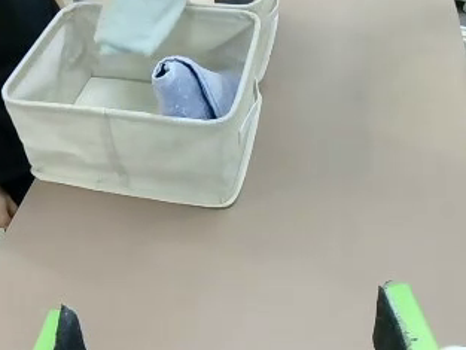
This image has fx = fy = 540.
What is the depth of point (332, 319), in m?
0.533
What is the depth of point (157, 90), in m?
0.553
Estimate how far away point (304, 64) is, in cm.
81.0
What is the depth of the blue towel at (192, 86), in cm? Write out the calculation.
Actual size ≈ 5.8 cm
Edge pixels: (183, 116), (200, 65)
Size in pixels = √((200 − 183)² + (116 − 65)²) = 54 px
Depth = focal length × actual size ÷ size in pixels = 540 × 5.8 ÷ 54 = 58.0 cm
